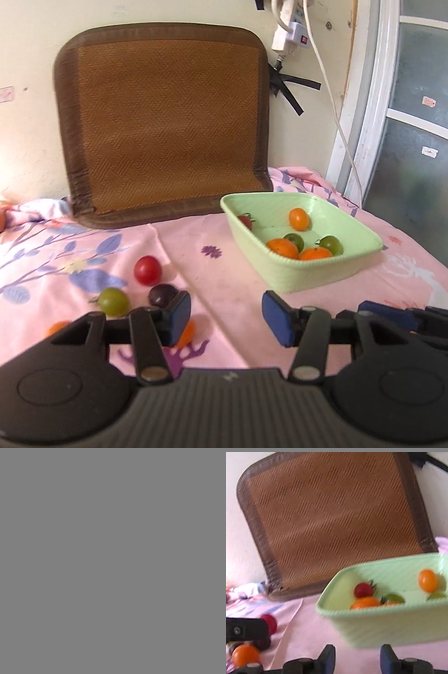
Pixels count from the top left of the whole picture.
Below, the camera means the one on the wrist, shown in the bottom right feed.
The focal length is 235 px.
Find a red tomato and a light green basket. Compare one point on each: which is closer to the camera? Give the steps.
Red tomato: pixel (363, 589), depth ≈ 33.6 cm
Light green basket: pixel (409, 626), depth ≈ 21.1 cm
Depths: 21.1 < 33.6
Closer to the camera: light green basket
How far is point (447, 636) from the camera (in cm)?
22.1
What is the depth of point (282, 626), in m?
0.324
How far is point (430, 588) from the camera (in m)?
0.317
